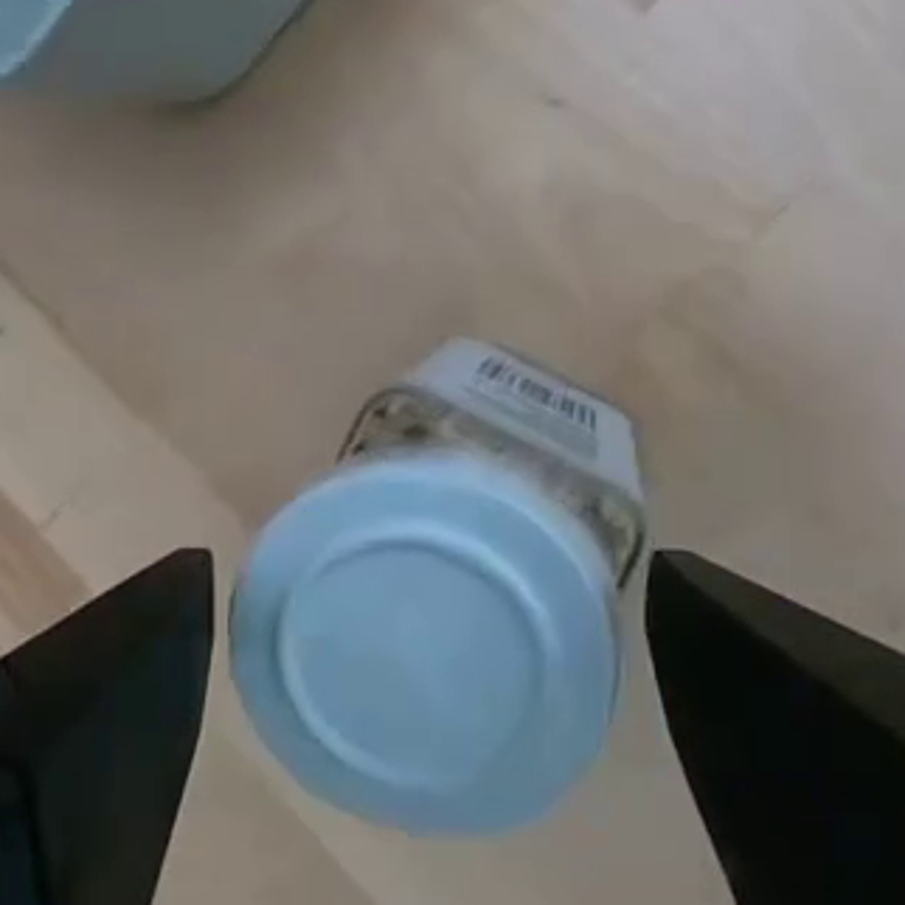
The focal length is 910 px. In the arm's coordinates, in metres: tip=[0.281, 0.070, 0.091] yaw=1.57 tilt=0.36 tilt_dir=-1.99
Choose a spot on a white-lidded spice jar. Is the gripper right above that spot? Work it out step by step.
White-lidded spice jar: pixel (425, 650)
Spot straight below the gripper: (433, 580)
Offset right in the image ~ 0.002 m
Offset up in the image ~ -0.003 m
Image right, in the arm's axes = (cos(yaw), sin(yaw)) = (cos(1.57), sin(1.57)) = (0.001, 1.000)
Image up, in the arm's axes = (-sin(yaw), cos(yaw)) = (-1.000, 0.001)
Move = offset right * image right + offset up * image up = 0.002 * (0.001, 1.000) + (-0.003) * (-1.000, 0.001) = (0.003, 0.002) m
Target = tip + move = (0.281, 0.070) + (0.003, 0.002) = (0.284, 0.072) m
Length of the move = sqrt(0.003**2 + 0.002**2) = 0.004 m
Lined up (within 0.02 m)? 0.004 < 0.02, so yes
